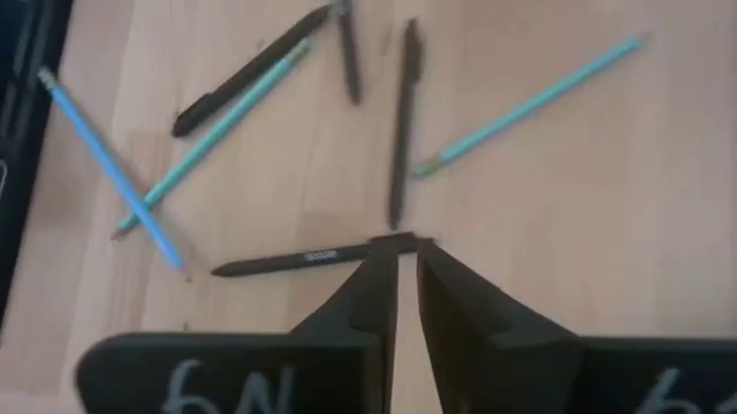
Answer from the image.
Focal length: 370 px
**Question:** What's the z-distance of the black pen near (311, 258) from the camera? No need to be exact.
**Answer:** About 24 cm.

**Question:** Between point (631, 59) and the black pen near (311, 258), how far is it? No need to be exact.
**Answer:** About 26 cm.

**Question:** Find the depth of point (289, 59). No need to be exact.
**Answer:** About 26 cm.

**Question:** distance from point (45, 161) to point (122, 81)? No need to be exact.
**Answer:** About 8 cm.

